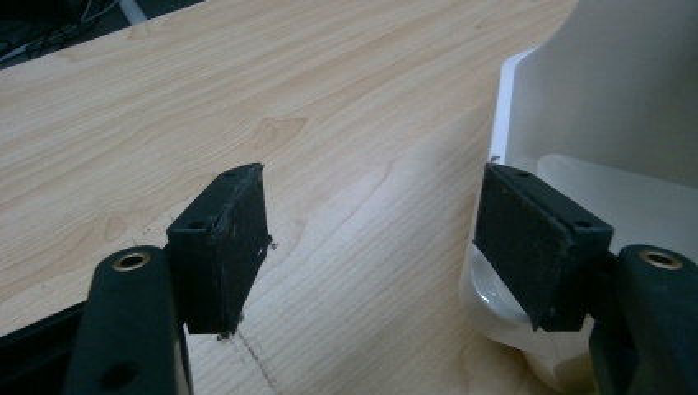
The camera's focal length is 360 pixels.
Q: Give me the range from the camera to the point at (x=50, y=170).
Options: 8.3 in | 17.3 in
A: 8.3 in
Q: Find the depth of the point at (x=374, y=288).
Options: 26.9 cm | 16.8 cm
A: 16.8 cm
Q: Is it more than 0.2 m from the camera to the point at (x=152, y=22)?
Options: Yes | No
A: Yes
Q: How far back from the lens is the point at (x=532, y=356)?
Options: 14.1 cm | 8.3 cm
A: 14.1 cm
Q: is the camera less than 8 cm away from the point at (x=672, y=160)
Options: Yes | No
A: No
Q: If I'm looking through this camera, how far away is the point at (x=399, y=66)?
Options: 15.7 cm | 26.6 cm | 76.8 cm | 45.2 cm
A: 26.6 cm
